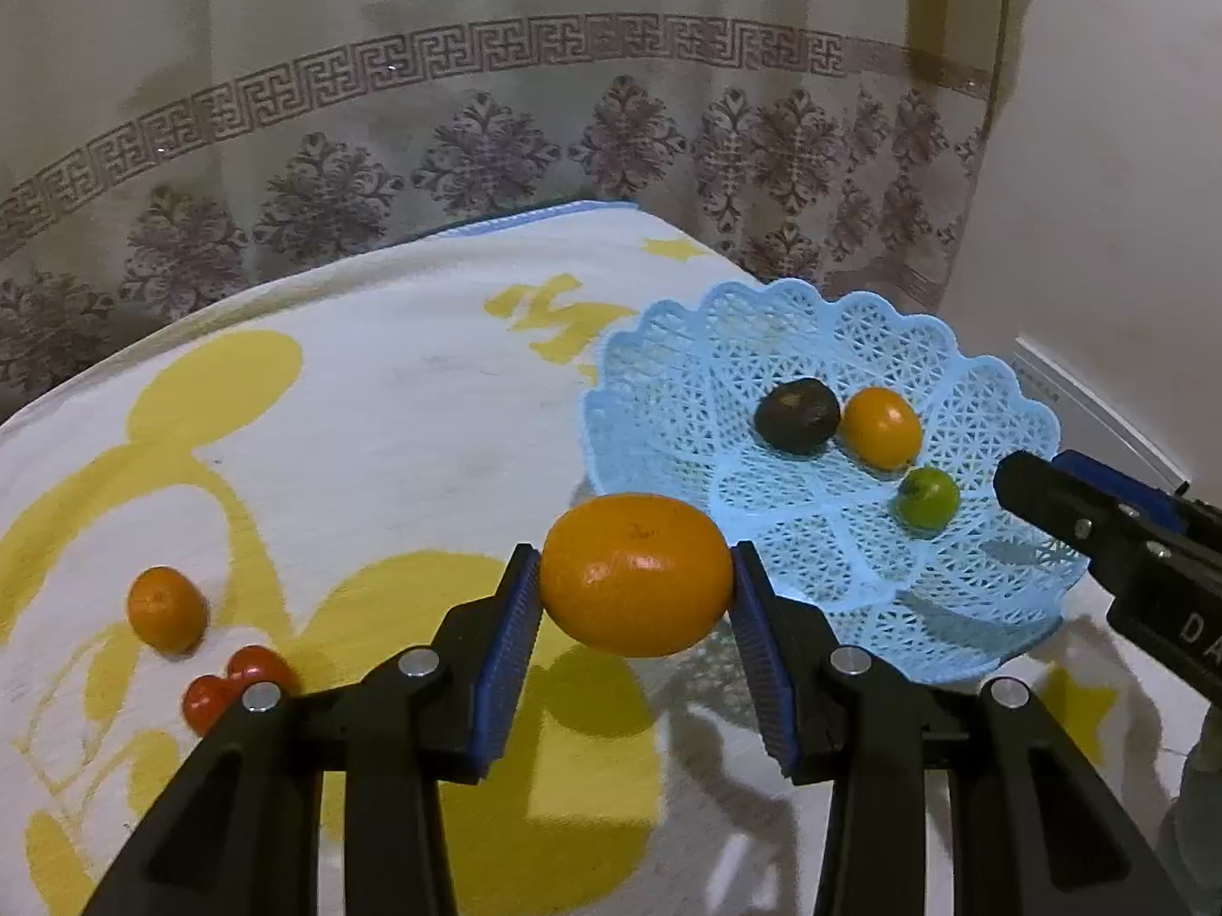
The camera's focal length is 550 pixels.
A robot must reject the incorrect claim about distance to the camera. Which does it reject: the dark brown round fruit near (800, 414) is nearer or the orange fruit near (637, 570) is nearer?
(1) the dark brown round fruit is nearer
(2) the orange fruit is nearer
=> (1) the dark brown round fruit is nearer
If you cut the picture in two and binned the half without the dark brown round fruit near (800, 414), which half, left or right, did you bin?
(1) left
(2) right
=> (1) left
